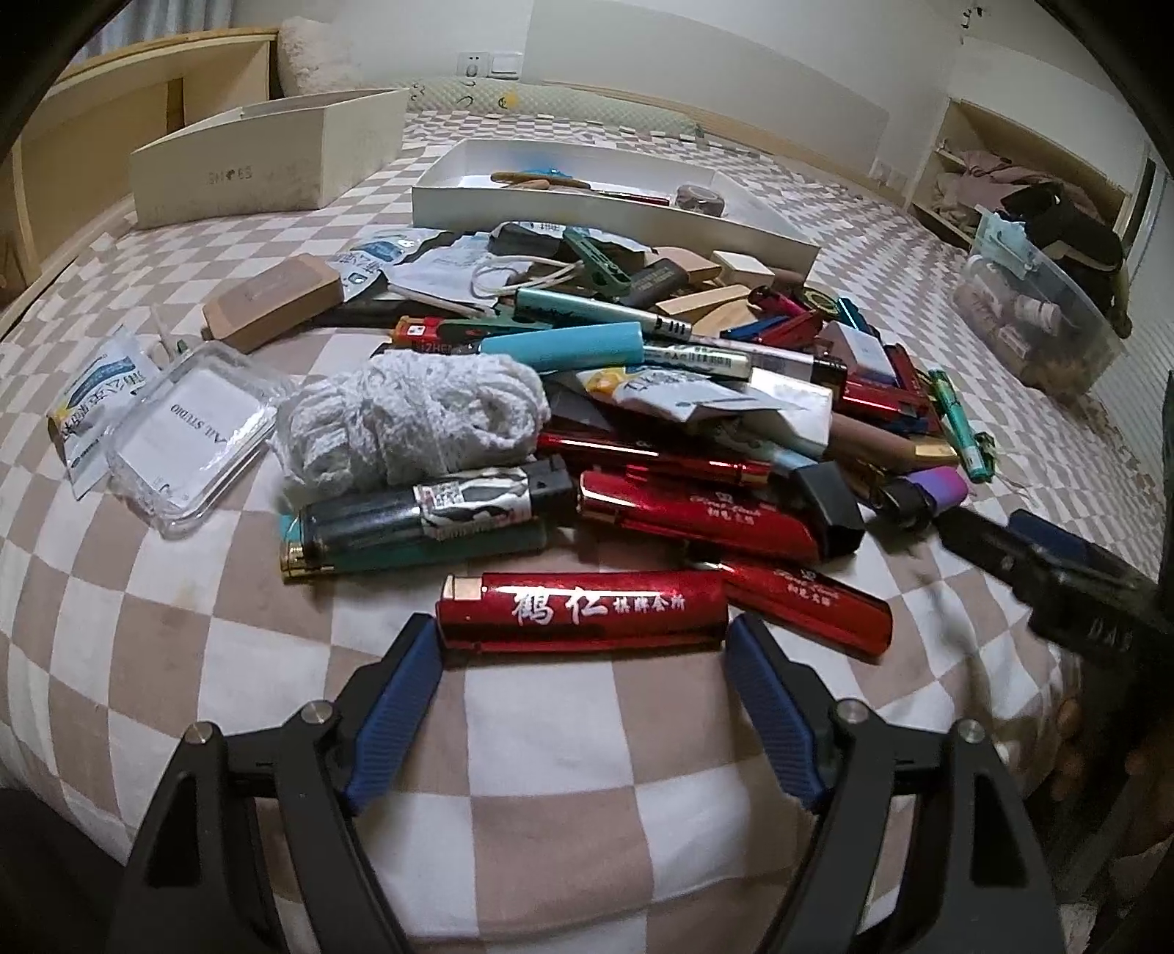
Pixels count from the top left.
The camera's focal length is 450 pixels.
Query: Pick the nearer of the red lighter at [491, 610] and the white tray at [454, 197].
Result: red lighter
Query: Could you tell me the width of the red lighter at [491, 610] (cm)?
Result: 2.1
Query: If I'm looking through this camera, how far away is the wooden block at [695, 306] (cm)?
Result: 23.1
